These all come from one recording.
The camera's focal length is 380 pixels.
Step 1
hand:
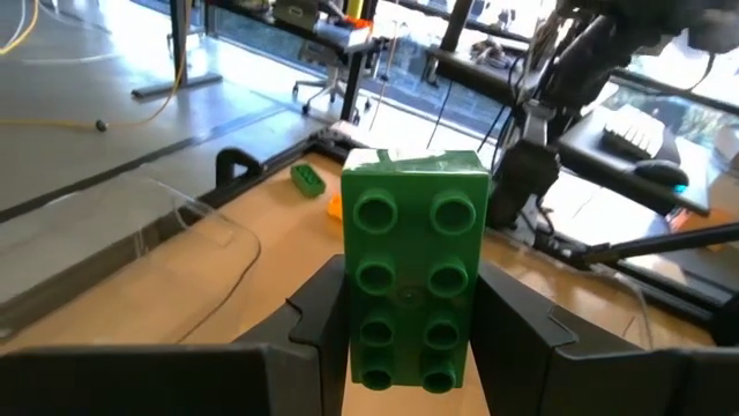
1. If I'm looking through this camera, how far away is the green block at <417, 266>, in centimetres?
8.8 centimeters
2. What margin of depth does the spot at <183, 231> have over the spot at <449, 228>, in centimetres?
39.2 centimeters
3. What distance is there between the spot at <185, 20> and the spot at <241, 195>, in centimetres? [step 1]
241.6 centimeters
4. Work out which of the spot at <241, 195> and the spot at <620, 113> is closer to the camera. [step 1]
the spot at <241, 195>
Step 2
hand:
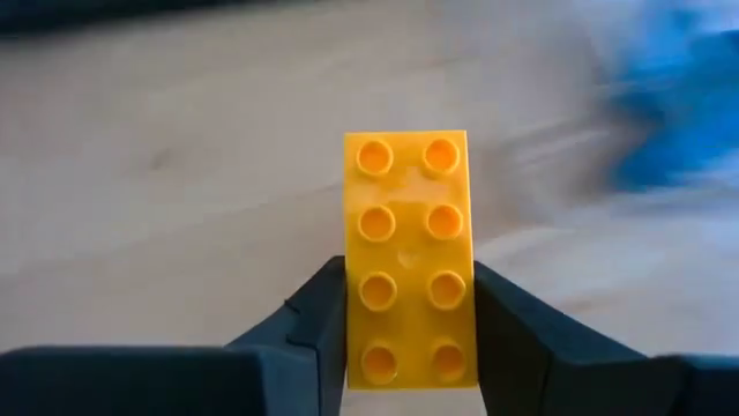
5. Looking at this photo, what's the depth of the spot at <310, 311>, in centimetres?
7.2 centimeters
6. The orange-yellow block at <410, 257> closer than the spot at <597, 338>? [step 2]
no
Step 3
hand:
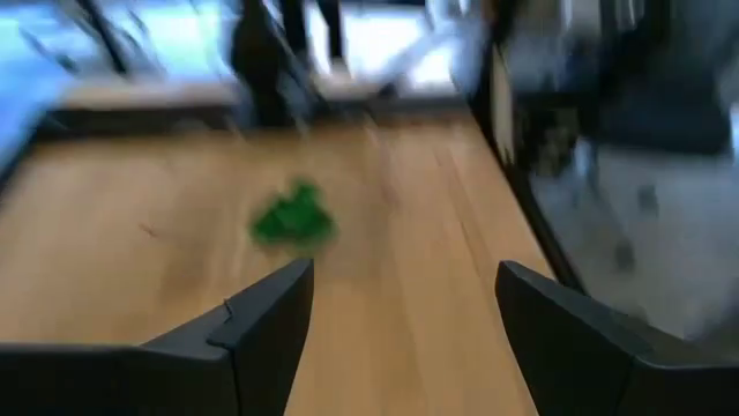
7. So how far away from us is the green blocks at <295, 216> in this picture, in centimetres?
48.7 centimeters
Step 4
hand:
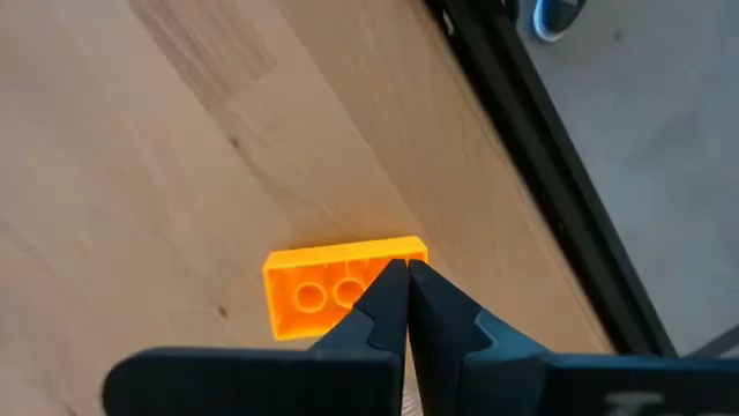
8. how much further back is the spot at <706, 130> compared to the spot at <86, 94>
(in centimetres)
3.0 centimeters
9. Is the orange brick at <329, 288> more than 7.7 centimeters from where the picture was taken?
yes
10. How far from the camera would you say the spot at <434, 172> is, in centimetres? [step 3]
60.7 centimeters
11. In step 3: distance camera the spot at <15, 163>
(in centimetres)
57.6 centimeters
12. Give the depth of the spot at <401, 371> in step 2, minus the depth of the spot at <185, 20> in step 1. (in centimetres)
-230.4 centimeters
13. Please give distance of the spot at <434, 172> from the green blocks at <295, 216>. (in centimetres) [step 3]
24.4 centimeters
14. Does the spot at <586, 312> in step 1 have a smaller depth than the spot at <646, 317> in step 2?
no
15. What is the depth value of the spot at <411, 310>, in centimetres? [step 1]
9.3 centimeters
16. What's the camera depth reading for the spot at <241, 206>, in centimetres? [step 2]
15.5 centimeters
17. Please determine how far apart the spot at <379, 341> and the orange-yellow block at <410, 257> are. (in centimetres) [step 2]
2.1 centimeters
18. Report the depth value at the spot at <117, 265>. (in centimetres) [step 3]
47.0 centimeters
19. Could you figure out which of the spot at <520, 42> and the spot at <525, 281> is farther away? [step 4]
the spot at <525, 281>
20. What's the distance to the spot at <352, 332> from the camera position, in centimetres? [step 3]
42.1 centimeters
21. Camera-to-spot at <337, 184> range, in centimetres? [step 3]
58.0 centimeters
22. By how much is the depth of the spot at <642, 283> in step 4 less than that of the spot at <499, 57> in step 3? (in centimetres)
39.4 centimeters
